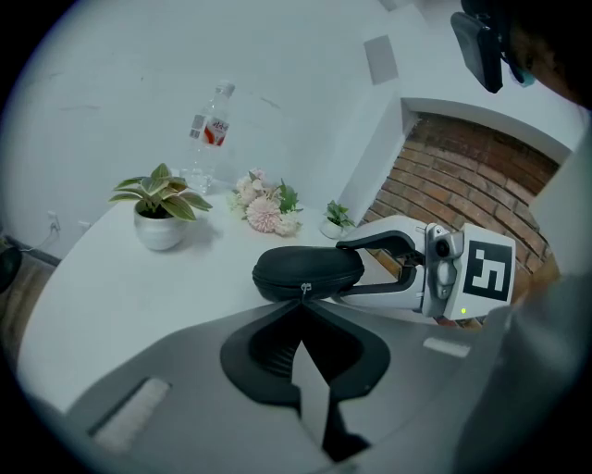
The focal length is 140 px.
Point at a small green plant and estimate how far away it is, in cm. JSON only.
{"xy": [336, 215], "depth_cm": 34.2}
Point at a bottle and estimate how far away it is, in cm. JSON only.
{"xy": [208, 130], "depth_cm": 17.9}
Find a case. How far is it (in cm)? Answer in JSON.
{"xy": [287, 272], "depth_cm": 12.5}
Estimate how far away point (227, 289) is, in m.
0.125
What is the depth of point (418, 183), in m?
0.453
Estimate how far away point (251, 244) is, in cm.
20.1
